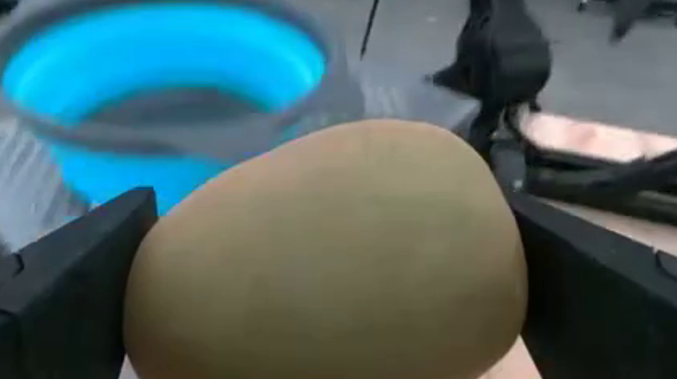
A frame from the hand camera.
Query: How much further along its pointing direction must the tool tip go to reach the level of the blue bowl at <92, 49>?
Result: Still 251 mm.
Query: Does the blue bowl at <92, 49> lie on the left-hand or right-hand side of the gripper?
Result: Left for the blue bowl at <92, 49>.
